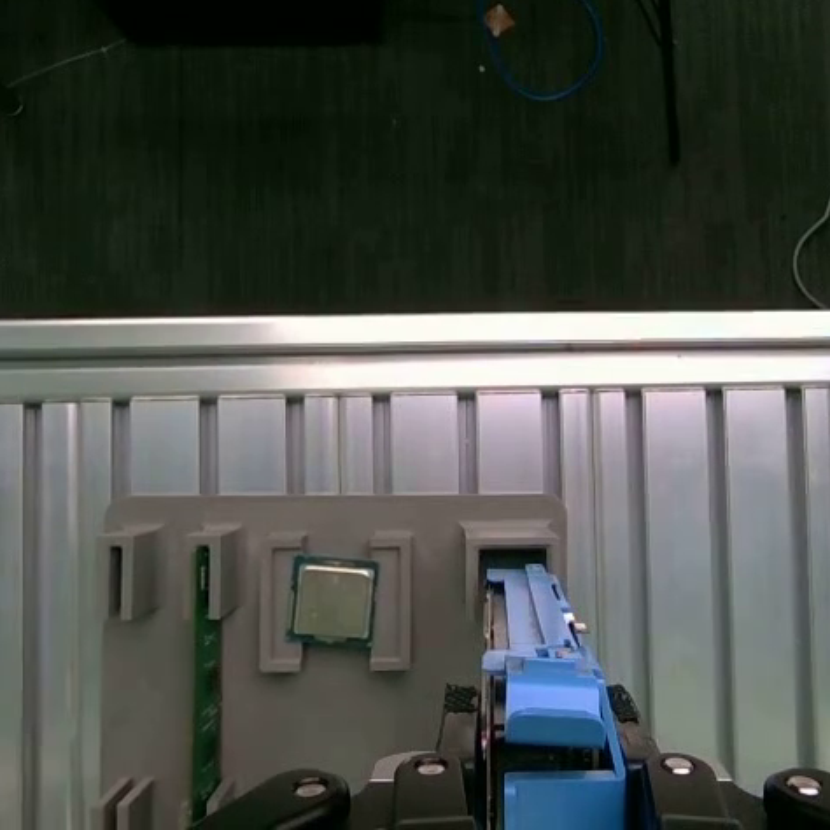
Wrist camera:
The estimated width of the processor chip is 0.035 metres.
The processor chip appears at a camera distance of 0.298 metres.
